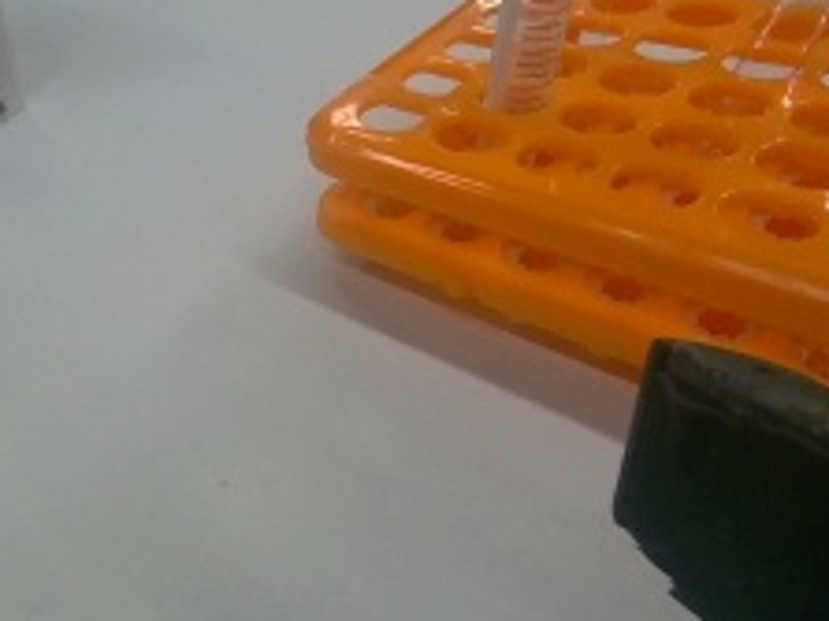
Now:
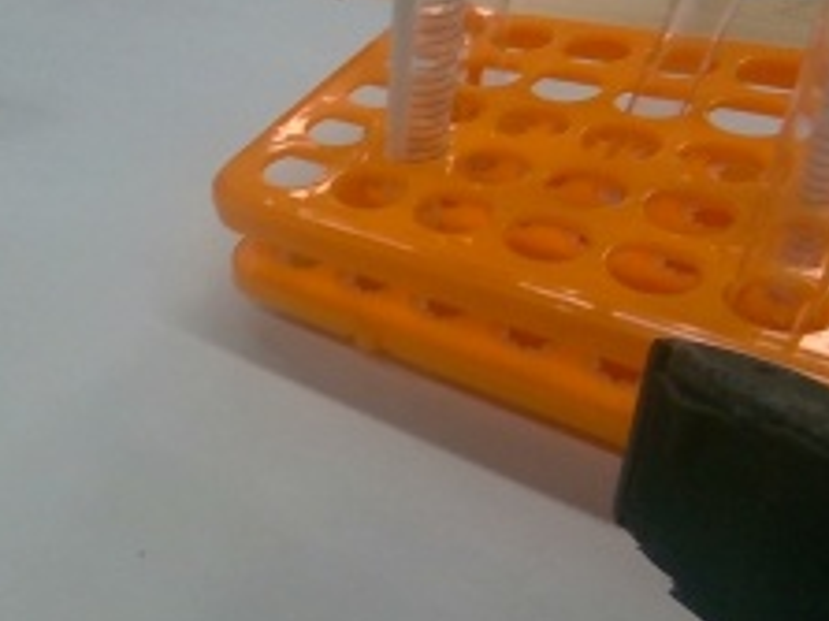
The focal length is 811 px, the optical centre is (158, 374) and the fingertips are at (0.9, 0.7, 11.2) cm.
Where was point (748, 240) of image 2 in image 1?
out of view
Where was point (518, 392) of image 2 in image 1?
[612, 344]
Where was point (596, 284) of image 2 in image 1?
[705, 234]
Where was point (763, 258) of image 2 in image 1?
out of view
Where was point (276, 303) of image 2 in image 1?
[363, 250]
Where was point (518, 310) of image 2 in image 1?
[620, 259]
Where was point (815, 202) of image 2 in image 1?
out of view
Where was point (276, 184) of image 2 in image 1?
[372, 128]
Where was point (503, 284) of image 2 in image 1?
[605, 233]
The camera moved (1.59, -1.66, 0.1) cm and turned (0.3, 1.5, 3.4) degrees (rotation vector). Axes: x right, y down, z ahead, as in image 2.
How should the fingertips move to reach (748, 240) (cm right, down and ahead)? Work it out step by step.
In image 1: out of view, so can't triangulate
Depth by eye ≈ 17.0 cm
Right of the camera = (x - centre x) * depth / focal length = (748 - 158) * 17.0 / 811 = 12.4 cm
Down from the camera = (y - centre y) * depth / focal length = (240 - 374) * 17.0 / 811 = -2.8 cm
Offset = (right, down, depth) - fingertips = (12.4, -2.8, 17.0) - (0.9, 0.7, 11.2) = (11.5, -3.5, 5.8) cm
Between the fingers? no
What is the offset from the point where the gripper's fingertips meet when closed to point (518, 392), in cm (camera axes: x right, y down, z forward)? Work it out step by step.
In image 1: (612, 344)
Lens distortion: small
Without the rotation = (612, 344) rotated by (-0.3, -1.5, -3.4) degrees = (582, 323)
Parallax in y = 323 - 392 = -69 px
Pixels from centre = 323 - 374 = -51 px
Depth = (focal length * move down - pixels from centre * move ahead) / parallax = (811 * (-1.66) - (-51) * 0.1) / (-69) = (-1346.26 - (-5.1)) / (-69) = -1341.16 / (-69) = 19.4 cm
Right of the camera = (x - centre x) * depth / focal length = (518 - 158) * 19.4 / 811 = 8.6 cm
Down from the camera = (y - centre y) * depth / focal length = (392 - 374) * 19.4 / 811 = 0.4 cm
Offset = (right, down, depth) - fingertips = (8.6, 0.4, 19.4) - (0.9, 0.7, 11.2) = (7.7, -0.3, 8.2) cm
Between the fingers? no
